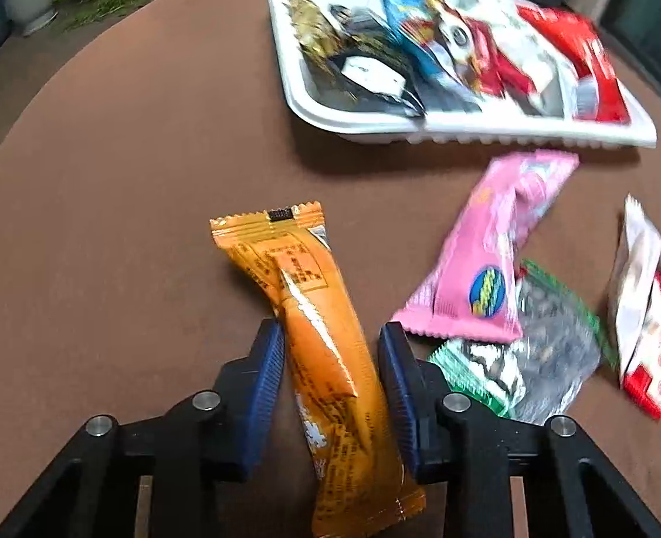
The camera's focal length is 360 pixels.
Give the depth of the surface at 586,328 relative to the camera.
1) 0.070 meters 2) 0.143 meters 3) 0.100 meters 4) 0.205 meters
2) 0.143 meters
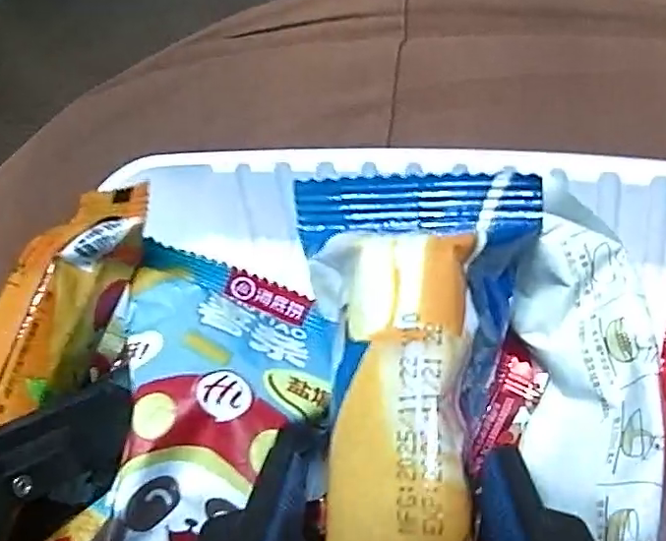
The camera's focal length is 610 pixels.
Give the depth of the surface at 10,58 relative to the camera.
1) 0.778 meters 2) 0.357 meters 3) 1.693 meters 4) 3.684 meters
3) 1.693 meters
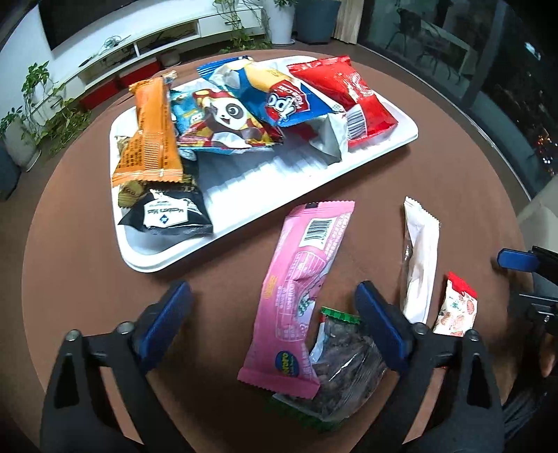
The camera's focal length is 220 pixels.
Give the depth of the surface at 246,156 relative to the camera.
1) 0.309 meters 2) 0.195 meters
2) 0.195 meters
